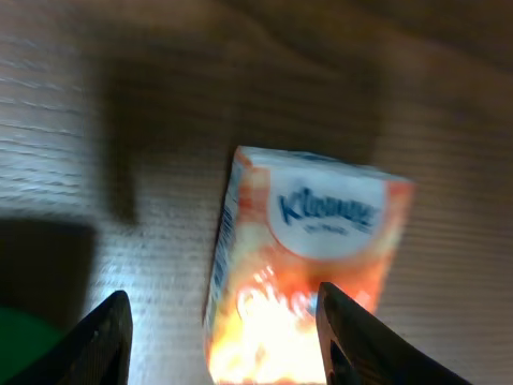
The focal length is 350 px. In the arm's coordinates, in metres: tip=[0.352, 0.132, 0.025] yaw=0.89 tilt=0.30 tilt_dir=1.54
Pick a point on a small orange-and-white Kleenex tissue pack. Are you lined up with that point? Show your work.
Small orange-and-white Kleenex tissue pack: pixel (316, 212)
Spot straight below the gripper: (193, 264)
Offset right in the image ≈ 0.028 m
Offset up in the image ≈ 0.028 m
Image right, in the arm's axes = (cos(yaw), sin(yaw)) = (cos(0.89), sin(0.89)) = (0.629, 0.777)
Image up, in the arm's axes = (-sin(yaw), cos(yaw)) = (-0.777, 0.629)
Move = offset right * image right + offset up * image up = 0.028 * (0.629, 0.777) + 0.028 * (-0.777, 0.629) = (-0.004, 0.039) m
Goal = tip + move = (0.352, 0.132) + (-0.004, 0.039) = (0.348, 0.171) m
Distance to move = sqrt((-0.004)^2 + 0.039^2) = 0.039 m
Lined up (within 0.02 m)? 0.039 >= 0.02, so no
